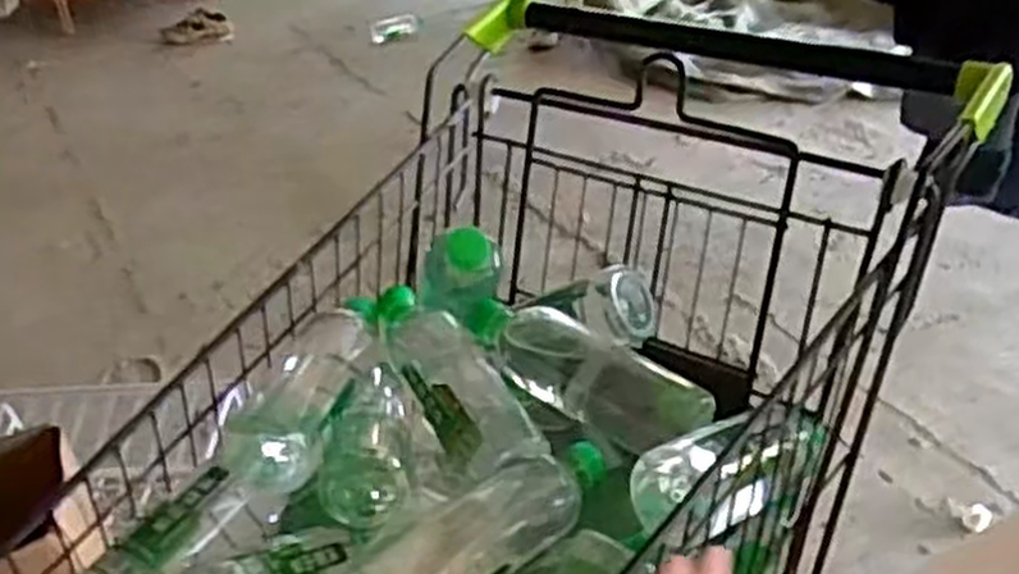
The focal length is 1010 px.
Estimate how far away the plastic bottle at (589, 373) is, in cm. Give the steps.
Edge pixels: (511, 313), (709, 423)
Physical size: about 17.3 cm
Apparent size = sqrt((709 - 511)^2 + (423 - 313)^2) = 227 px
Distance from the camera = focal length * physical size / apparent size = 1010 * 17.3 / 227 = 77.0 cm
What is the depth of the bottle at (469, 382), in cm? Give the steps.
Edge pixels: (402, 286), (484, 478)
Physical size: about 16.7 cm
Apparent size = sqrt((484 - 402)^2 + (478 - 286)^2) = 209 px
Distance from the camera = focal length * physical size / apparent size = 1010 * 16.7 / 209 = 80.7 cm
